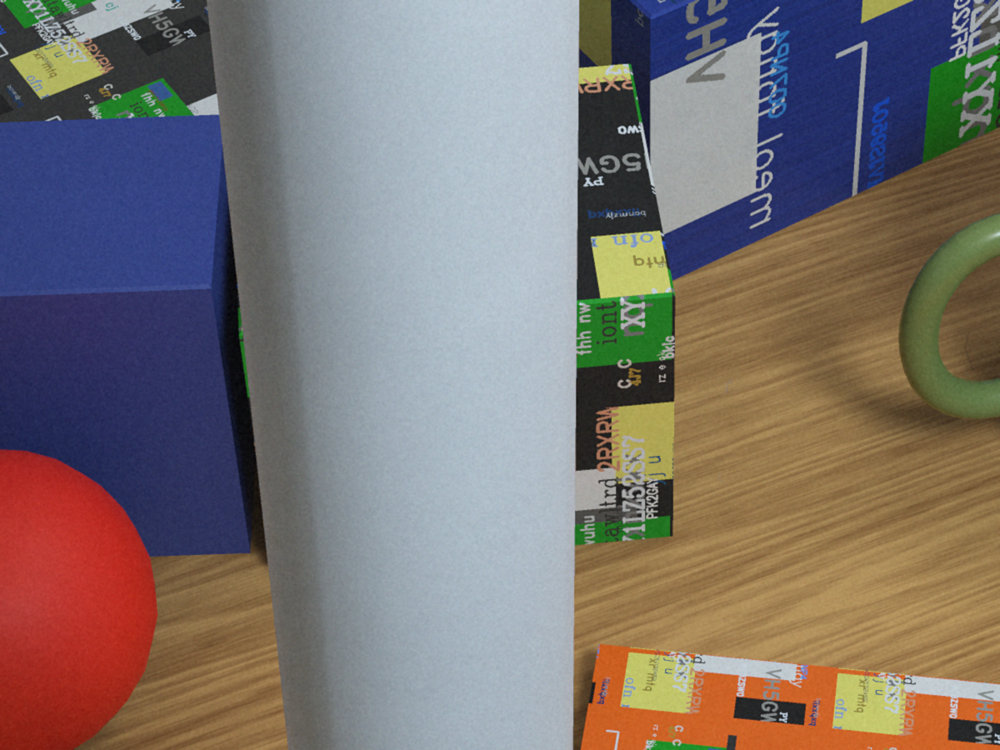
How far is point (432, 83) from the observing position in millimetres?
322

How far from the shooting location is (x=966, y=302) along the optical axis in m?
0.808

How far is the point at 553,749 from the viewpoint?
1.404 feet

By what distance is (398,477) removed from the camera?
0.369 meters

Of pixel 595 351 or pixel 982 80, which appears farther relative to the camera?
pixel 982 80

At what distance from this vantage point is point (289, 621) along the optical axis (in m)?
0.405

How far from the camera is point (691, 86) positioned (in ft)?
2.526

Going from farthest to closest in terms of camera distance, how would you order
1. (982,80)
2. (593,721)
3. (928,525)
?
(982,80), (928,525), (593,721)

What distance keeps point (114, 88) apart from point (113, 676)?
217 mm

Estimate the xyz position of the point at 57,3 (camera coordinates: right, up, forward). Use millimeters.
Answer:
(-131, 110, 861)

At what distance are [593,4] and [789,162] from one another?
0.080 metres

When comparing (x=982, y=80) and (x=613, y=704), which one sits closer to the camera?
(x=613, y=704)

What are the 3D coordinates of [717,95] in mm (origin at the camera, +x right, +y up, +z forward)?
(58, 75, 778)

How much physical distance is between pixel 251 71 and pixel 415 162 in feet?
0.070

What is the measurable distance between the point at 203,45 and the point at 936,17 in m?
0.210

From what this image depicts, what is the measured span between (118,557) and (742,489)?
0.570 feet

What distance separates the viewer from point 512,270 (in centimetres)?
34.9

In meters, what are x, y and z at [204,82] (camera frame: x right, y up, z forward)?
(-0.085, 0.084, 0.834)

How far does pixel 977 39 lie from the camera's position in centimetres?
82.5

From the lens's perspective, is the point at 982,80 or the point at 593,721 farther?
the point at 982,80

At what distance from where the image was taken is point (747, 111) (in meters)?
0.789

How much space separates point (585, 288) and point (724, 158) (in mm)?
119

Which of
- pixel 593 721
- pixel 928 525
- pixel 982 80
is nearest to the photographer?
pixel 593 721
